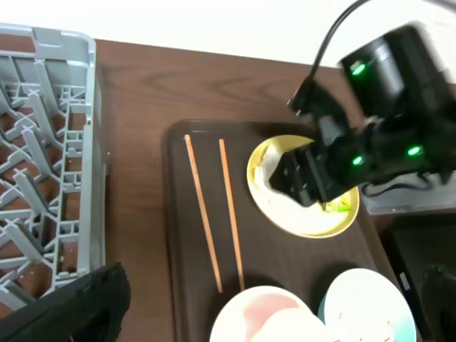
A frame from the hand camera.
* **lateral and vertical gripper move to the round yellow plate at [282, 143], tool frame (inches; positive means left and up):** -0.6, -4.3
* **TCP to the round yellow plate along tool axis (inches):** 15.9
